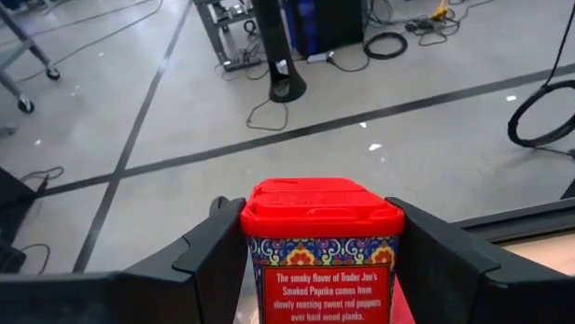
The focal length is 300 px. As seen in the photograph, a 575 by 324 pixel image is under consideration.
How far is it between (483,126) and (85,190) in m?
2.14

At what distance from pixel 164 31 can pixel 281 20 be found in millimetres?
2124

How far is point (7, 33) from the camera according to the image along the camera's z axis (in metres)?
2.98

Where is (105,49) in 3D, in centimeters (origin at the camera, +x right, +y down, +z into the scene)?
(-198.8, -123.5, 326.4)

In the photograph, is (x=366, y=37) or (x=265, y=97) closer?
(x=265, y=97)

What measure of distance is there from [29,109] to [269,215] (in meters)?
3.45

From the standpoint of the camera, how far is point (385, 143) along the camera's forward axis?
1462mm

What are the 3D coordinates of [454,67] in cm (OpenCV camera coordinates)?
(96.4, -54.6, 174.8)

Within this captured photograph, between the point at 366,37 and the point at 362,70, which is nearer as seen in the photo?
the point at 362,70

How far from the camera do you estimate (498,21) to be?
196.7 centimetres

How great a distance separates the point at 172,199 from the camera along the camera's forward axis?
5.044ft

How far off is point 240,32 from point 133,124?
1.23 m

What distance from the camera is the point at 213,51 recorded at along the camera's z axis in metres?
2.64

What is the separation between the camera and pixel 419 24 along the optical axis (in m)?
2.11

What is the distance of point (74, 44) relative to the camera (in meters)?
3.42

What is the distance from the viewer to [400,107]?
1607 mm

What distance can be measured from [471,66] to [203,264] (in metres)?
2.05

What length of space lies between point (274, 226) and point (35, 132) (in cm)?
307.2

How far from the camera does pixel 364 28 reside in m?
2.17

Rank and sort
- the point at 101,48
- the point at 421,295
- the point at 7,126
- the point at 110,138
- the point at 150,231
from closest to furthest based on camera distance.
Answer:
the point at 421,295, the point at 150,231, the point at 110,138, the point at 7,126, the point at 101,48

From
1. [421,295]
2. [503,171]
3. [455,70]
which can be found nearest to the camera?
[421,295]

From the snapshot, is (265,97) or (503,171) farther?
(265,97)

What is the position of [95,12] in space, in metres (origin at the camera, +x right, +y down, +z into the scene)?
(-2.549, -1.983, 3.957)
